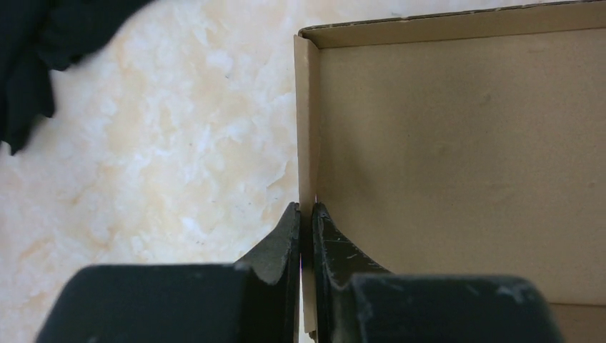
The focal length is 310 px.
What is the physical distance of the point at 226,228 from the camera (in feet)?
0.792

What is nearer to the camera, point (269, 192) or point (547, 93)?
point (547, 93)

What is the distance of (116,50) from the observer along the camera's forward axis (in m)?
0.282

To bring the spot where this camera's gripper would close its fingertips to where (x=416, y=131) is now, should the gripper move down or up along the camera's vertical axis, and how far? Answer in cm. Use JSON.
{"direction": "up", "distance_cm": 3.8}

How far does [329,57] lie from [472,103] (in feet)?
0.225

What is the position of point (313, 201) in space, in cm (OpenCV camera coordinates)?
(0.2, 1.3, 14.0)

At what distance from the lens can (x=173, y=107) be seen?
10.17 inches

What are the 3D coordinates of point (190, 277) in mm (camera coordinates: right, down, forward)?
(-13, 11, 33)

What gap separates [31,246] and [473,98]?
1.442 feet

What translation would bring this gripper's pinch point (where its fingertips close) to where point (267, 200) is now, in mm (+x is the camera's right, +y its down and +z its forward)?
(-30, 2, 78)

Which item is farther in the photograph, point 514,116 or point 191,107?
point 191,107

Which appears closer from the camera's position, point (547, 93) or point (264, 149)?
point (547, 93)

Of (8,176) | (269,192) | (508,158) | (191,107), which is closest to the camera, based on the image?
(508,158)

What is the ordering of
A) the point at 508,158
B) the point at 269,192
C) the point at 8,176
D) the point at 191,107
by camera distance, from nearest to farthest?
the point at 508,158
the point at 269,192
the point at 191,107
the point at 8,176

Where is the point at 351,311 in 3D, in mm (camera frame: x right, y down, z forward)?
(5, 16, 35)

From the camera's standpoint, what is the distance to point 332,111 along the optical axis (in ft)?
0.494

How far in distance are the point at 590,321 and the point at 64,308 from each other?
7.54 inches

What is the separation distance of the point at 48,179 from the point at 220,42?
24.6 centimetres

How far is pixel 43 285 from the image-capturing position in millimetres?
328

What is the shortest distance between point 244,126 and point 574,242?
0.676ft

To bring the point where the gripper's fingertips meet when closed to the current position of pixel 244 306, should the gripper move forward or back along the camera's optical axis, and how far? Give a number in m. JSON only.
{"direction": "back", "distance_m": 0.117}

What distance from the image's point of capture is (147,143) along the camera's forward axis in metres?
0.270

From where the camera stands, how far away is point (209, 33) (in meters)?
0.244

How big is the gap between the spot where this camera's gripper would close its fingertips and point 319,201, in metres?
0.012

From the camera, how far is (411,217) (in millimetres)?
150

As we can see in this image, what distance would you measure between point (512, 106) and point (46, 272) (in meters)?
0.437

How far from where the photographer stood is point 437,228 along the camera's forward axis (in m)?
0.149
